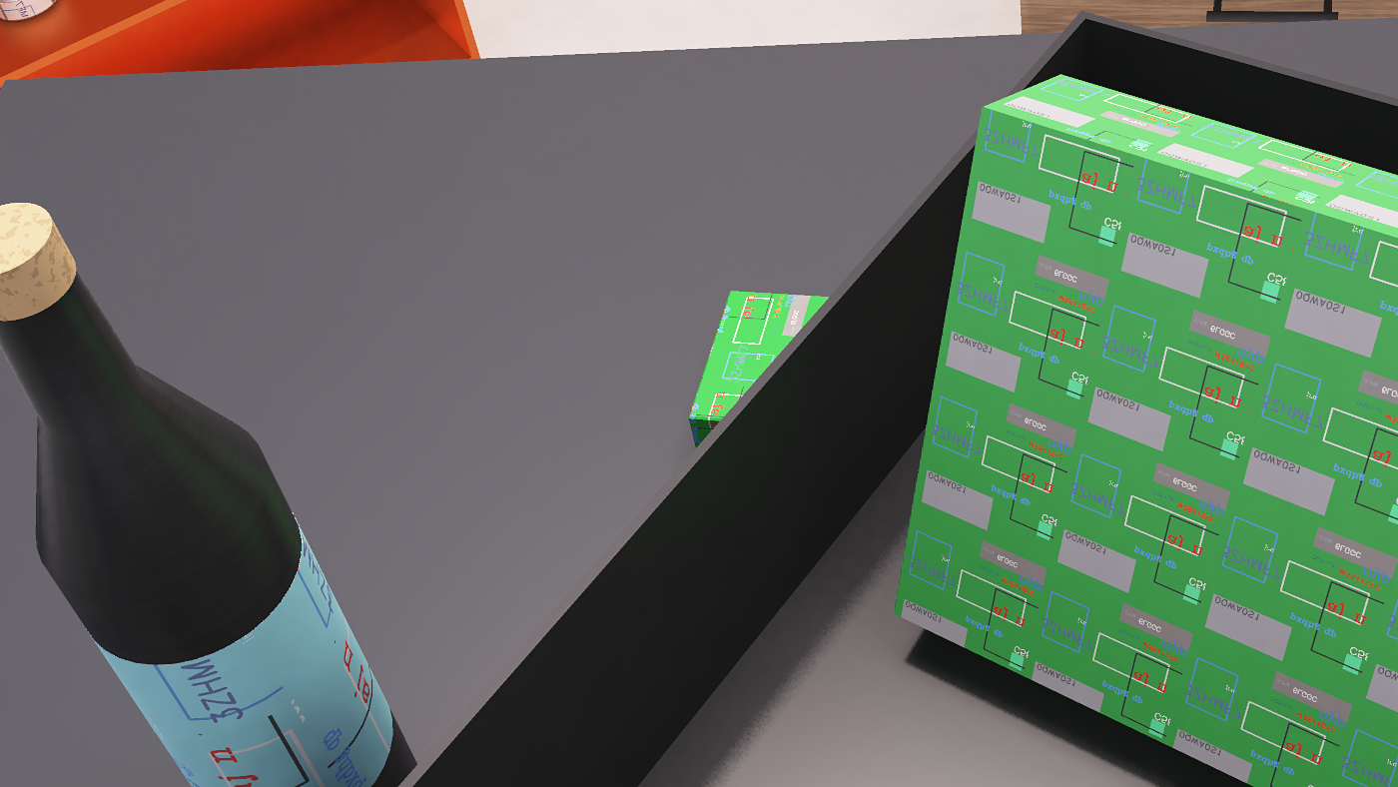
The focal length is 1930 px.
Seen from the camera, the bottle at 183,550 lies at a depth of 0.588 m.
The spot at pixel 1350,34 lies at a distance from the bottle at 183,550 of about 0.651 m.
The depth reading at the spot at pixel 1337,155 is 0.776 m.
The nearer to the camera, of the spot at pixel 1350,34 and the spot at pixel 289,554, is the spot at pixel 289,554.
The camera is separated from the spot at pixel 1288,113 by 0.777 m.
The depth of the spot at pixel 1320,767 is 0.643 m.
